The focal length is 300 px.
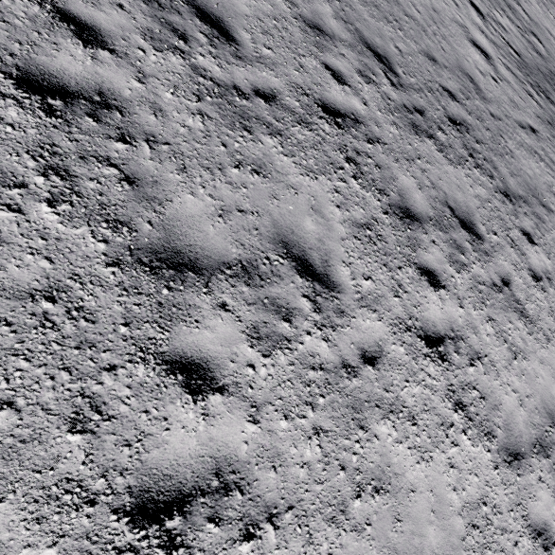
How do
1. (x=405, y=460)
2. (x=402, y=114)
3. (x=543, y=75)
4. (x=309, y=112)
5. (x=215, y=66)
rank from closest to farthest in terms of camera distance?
(x=405, y=460), (x=215, y=66), (x=309, y=112), (x=402, y=114), (x=543, y=75)

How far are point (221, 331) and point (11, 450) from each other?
180 cm

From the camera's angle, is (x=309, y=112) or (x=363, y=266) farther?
(x=309, y=112)

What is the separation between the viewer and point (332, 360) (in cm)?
373

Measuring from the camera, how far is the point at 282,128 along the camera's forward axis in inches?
179

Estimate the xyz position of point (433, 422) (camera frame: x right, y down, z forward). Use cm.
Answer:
(212, 198, 420)

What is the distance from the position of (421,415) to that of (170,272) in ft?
12.3

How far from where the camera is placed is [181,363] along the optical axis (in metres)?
2.89

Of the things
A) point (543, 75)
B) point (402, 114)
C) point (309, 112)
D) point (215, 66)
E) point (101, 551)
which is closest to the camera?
point (101, 551)

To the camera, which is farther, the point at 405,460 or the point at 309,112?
the point at 309,112

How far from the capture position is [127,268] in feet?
9.50

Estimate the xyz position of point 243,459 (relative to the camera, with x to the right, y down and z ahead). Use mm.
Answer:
(-325, 1746, 2918)

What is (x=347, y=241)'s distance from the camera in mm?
4429

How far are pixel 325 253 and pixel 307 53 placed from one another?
3.95m

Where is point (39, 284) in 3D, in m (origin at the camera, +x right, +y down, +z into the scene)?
(-2.02, 0.06, 2.52)

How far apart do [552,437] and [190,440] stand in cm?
632

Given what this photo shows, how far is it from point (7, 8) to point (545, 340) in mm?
9704

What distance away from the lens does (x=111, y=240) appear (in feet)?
9.51

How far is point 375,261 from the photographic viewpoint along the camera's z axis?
4.58 m

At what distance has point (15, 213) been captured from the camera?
8.46ft

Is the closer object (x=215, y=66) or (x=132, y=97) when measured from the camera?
(x=132, y=97)

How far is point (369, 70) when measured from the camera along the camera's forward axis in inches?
250

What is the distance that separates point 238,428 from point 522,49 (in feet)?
61.1
